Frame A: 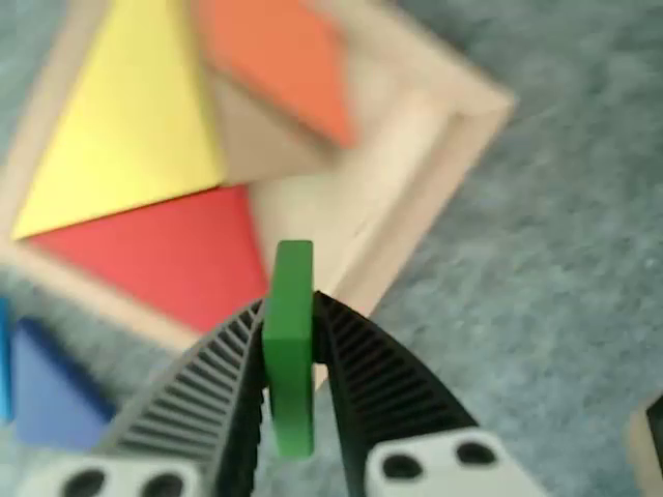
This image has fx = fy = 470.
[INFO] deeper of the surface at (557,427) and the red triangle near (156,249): The surface at (557,427)
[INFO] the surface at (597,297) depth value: 16.4 cm
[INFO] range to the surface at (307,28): 12.9 cm
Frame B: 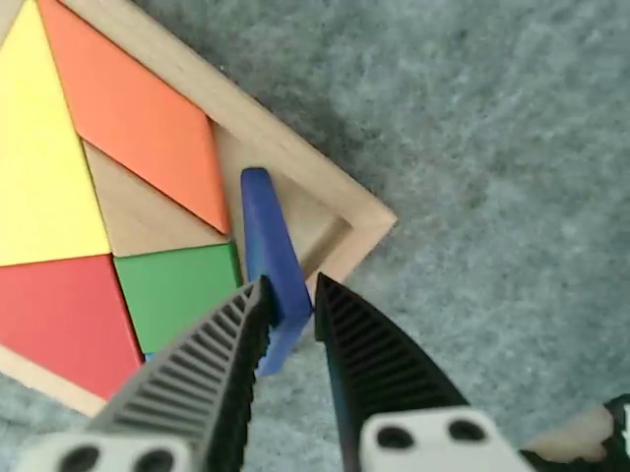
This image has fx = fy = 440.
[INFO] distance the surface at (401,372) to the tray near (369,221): 5.4 cm
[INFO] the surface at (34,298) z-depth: 13.8 cm
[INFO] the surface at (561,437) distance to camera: 18.7 cm
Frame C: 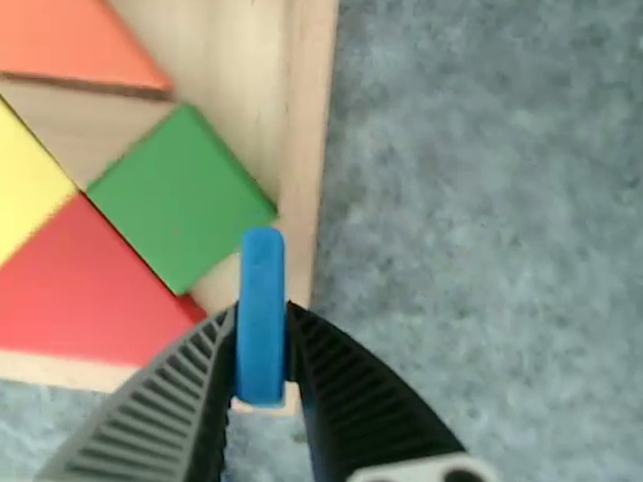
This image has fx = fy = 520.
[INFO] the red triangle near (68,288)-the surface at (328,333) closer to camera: The surface at (328,333)
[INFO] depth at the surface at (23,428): 16.5 cm
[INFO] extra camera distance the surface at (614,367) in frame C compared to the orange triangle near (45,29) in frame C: 2.5 cm
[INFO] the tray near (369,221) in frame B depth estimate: 13.3 cm
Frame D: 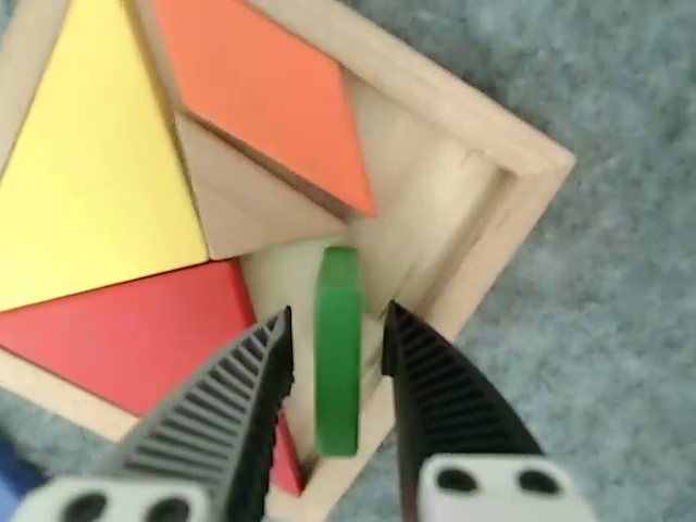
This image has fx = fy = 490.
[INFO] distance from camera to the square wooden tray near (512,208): 11.4 cm
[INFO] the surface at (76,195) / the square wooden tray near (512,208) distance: 10.0 cm
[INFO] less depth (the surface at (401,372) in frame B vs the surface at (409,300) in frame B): The surface at (401,372) in frame B
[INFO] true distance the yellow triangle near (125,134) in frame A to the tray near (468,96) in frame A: 10.0 cm
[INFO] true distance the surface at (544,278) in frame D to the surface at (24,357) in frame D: 13.4 cm
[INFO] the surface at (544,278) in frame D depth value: 12.8 cm
